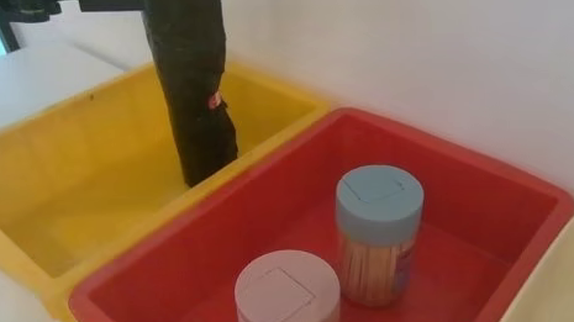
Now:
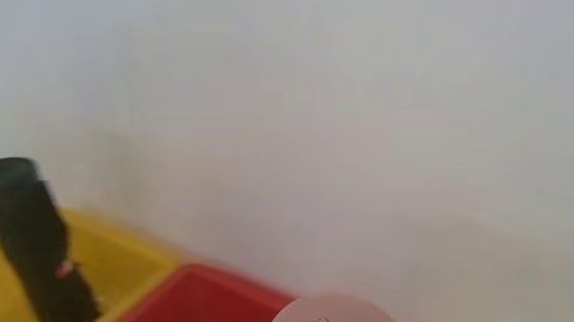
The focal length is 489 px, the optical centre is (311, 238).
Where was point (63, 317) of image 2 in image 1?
[206, 154]
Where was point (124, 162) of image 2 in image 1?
out of view
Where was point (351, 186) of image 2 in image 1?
out of view
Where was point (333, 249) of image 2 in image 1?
[527, 83]
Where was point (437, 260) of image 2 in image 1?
out of view
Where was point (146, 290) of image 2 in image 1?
[299, 127]
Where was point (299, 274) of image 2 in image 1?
[471, 119]
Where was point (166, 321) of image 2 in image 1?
[315, 163]
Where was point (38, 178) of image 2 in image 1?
out of view
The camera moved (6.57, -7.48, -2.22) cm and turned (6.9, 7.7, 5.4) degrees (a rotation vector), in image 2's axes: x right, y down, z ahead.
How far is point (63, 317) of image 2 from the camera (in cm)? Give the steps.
Match in image 1: (206, 154)
Lens distortion: small
Corrected for the turn = (206, 154) rotated by (-6.9, -7.7, -5.4) degrees = (132, 225)
Disparity in y = 225 − 317 = -92 px
Pixels from centre = 225 − 238 = -13 px
Depth = (focal length × move down − pixels from centre × move ahead) ÷ disparity = (489 × (-7.48) − (-13) × (-2.22)) ÷ (-92) = (-3657.72 − 28.86) ÷ (-92) = -3686.58 ÷ (-92) = 40.1 cm
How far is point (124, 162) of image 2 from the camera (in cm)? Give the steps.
Match in image 1: out of view, so can't triangulate
Depth by eye ≈ 40.6 cm
